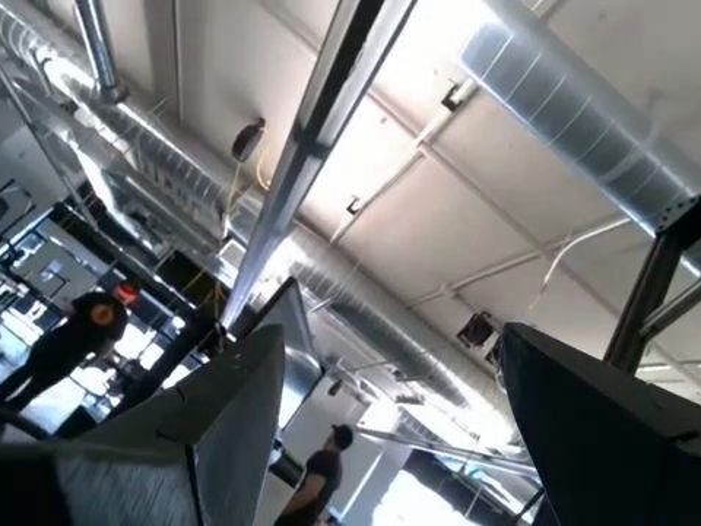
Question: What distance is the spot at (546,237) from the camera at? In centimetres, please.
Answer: 291.1 centimetres

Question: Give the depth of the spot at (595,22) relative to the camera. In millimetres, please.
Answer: 1807 millimetres

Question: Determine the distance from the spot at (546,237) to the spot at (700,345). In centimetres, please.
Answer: 98.0 centimetres

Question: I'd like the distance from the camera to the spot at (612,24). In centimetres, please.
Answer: 178.1 centimetres

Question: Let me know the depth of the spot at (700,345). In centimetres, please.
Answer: 254.6 centimetres

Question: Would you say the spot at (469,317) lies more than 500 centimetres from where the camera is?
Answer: No

